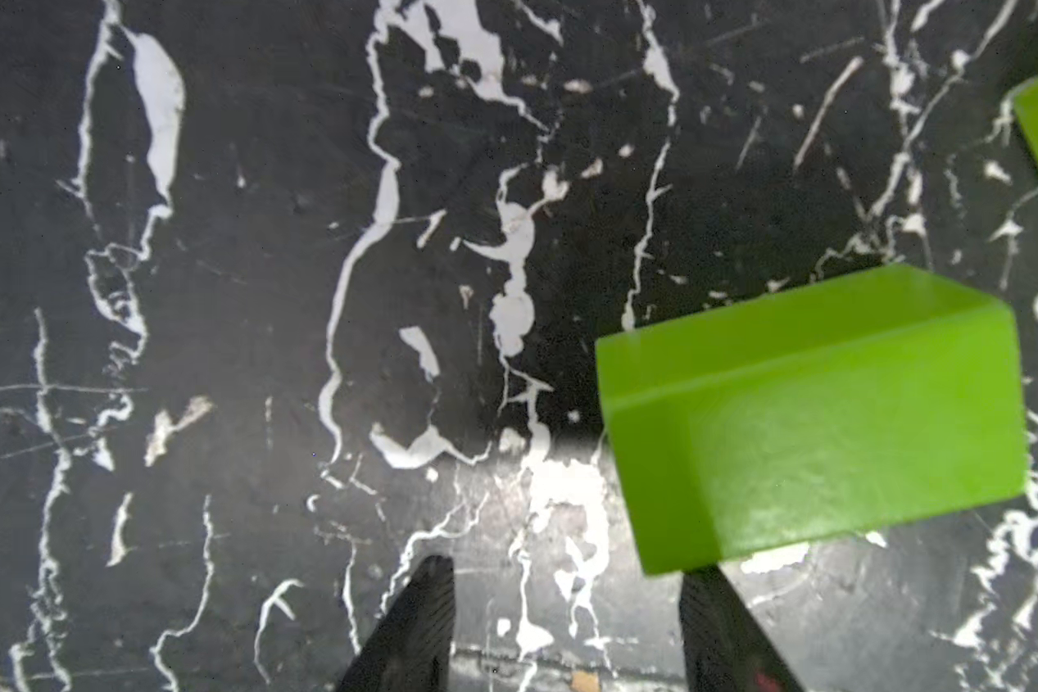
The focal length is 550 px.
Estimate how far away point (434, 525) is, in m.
0.116
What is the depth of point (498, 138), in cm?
10.0
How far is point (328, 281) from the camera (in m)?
0.106
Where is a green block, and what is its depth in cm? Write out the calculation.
Position in the image: (820, 411)
Endpoints: (615, 457), (1019, 366)
Size in pixels = √((1019 − 615)² + (457 − 366)²) = 414 px
Real size ≈ 5.7 cm
Distance = focal length × real size / size in pixels = 550 × 5.7 / 414 = 7.6 cm
